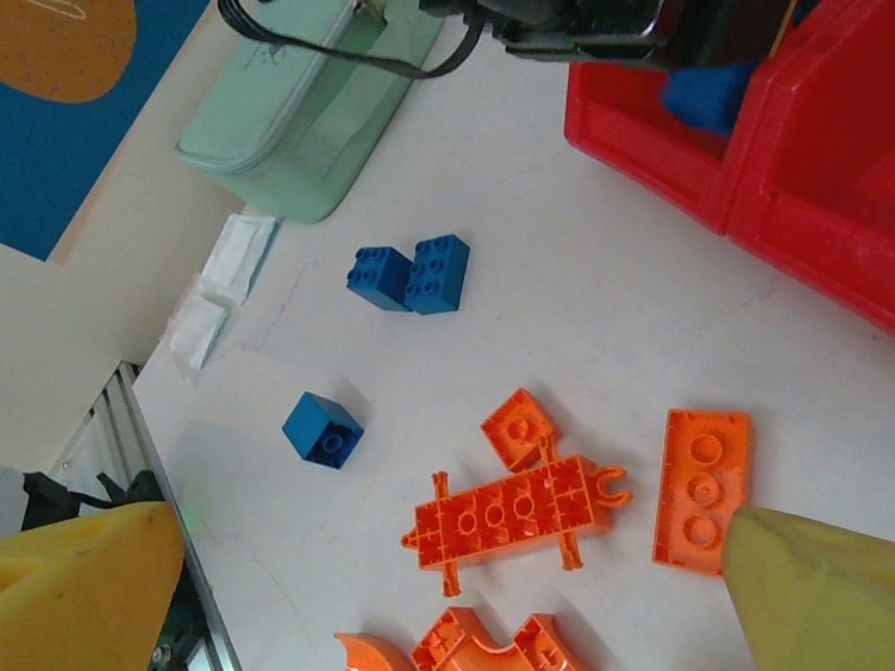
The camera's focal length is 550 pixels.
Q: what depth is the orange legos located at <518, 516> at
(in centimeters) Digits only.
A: 25.1
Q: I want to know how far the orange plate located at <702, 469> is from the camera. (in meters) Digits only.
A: 0.225
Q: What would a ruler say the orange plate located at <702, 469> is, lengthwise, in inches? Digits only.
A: 2.5
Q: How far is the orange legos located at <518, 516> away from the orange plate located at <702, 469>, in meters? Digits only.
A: 0.082
